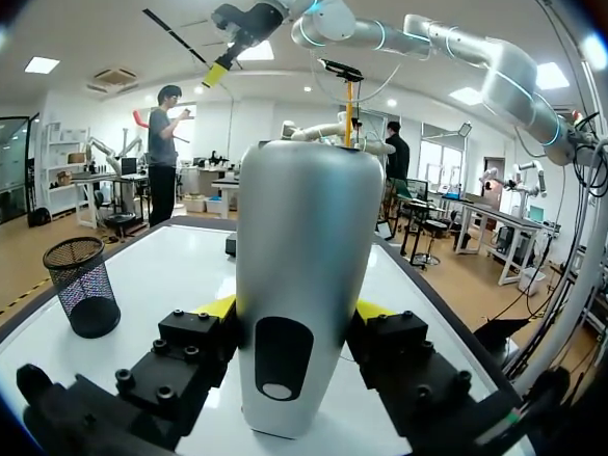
- Estimate depth: the spot at (290, 83). In feet, please. A rough figure will do. Digits only.
= 12
- What distance is the spot at (466, 117) from the camera at, in feet? A rough figure will do. Digits only.
= 11
- What is the distance between the spot at (338, 252) and the spot at (284, 95), measured point to point, in feet? A rough figure will do. Digits only.
= 17
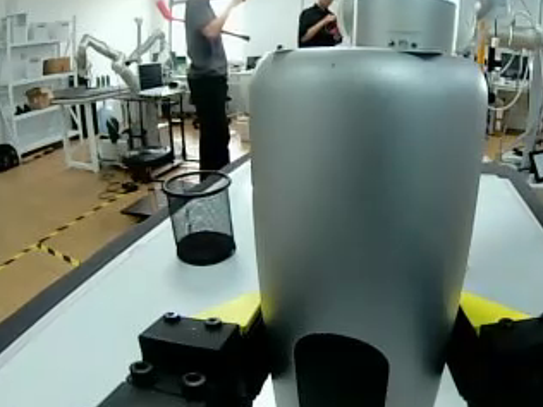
- Estimate depth: the spot at (133, 165). In feet, please. A rough figure will do. Digits only.
= 7
- What is the distance between the spot at (133, 165) and the spot at (110, 86), measured point to point, in feet? A rough figure will do. Digits only.
= 7
